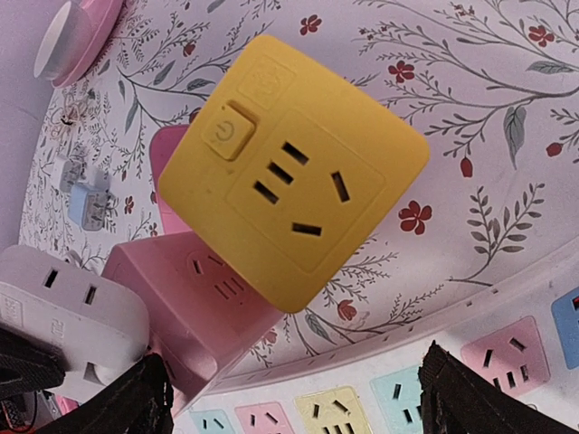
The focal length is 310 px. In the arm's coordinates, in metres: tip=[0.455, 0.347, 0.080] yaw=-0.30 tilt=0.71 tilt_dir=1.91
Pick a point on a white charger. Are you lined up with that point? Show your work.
White charger: pixel (75, 314)
Spot straight below the gripper: (354, 324)
Gap right in the picture ≈ -0.036 m
Gap up in the picture ≈ 0.025 m
Picture right, in the arm's axes = (cos(yaw), sin(yaw)) = (cos(-0.30), sin(-0.30)) = (0.955, -0.296)
Picture up, in the arm's axes = (-sin(yaw), cos(yaw)) = (0.296, 0.955)
Move = gap right × picture right + gap up × picture up = -0.036 × (0.955, -0.296) + 0.025 × (0.296, 0.955) = (-0.027, 0.035) m
New position = tip + move = (0.455, 0.347) + (-0.027, 0.035) = (0.428, 0.382) m
Length of the move = √((-0.027)² + 0.035²) = 0.044 m
Lined up (within 0.02 m)? 0.044 ≥ 0.02, so no
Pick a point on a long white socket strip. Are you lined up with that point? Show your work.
Long white socket strip: pixel (527, 294)
Spot straight below the gripper: (354, 324)
Gap right in the picture ≈ 0.082 m
Gap up in the picture ≈ 0.019 m
Picture right, in the arm's axes = (cos(yaw), sin(yaw)) = (cos(-0.30), sin(-0.30)) = (0.955, -0.296)
Picture up, in the arm's axes = (-sin(yaw), cos(yaw)) = (0.296, 0.955)
Move = gap right × picture right + gap up × picture up = 0.082 × (0.955, -0.296) + 0.019 × (0.296, 0.955) = (0.084, -0.006) m
New position = tip + move = (0.455, 0.347) + (0.084, -0.006) = (0.539, 0.341) m
Length of the move = √(0.084² + (-0.006)²) = 0.084 m
Lined up (within 0.02 m)? 0.084 ≥ 0.02, so no
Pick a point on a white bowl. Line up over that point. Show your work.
White bowl: pixel (69, 33)
Spot straight below the gripper: (354, 324)
Gap right in the picture ≈ -0.317 m
Gap up in the picture ≈ 0.309 m
Picture right, in the arm's axes = (cos(yaw), sin(yaw)) = (cos(-0.30), sin(-0.30)) = (0.955, -0.296)
Picture up, in the arm's axes = (-sin(yaw), cos(yaw)) = (0.296, 0.955)
Move = gap right × picture right + gap up × picture up = -0.317 × (0.955, -0.296) + 0.309 × (0.296, 0.955) = (-0.211, 0.389) m
New position = tip + move = (0.455, 0.347) + (-0.211, 0.389) = (0.244, 0.736) m
Length of the move = √((-0.211)² + 0.389²) = 0.443 m
Lined up before moving (within 0.02 m)? 0.443 ≥ 0.02, so no
